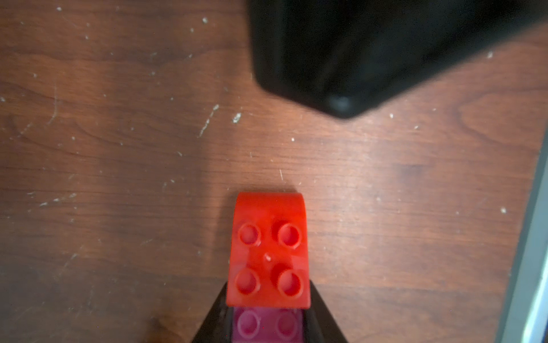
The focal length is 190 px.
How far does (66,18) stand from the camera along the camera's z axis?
0.100m

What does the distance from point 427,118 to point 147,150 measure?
0.153 meters

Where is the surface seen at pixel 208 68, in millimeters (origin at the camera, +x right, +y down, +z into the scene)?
(-32, -53, 101)

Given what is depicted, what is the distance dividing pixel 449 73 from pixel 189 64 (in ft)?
0.441

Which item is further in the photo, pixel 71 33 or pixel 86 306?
pixel 86 306

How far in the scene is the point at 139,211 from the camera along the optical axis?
11.4cm

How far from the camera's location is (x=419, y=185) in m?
0.106

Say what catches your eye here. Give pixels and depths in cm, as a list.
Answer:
- pink brick (266, 324): 6.9 cm

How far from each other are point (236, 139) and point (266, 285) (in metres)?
0.069

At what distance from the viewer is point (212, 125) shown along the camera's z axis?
0.345 ft

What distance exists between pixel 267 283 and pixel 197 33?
0.115 m

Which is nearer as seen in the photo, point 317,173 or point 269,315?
point 269,315

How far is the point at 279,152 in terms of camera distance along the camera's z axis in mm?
106

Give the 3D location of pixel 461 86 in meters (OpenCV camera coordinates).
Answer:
(0.099, -0.043, 0.099)

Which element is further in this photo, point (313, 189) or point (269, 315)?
point (313, 189)

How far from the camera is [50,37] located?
0.102 m

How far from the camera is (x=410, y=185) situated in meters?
0.106

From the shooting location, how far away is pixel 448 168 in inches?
4.10
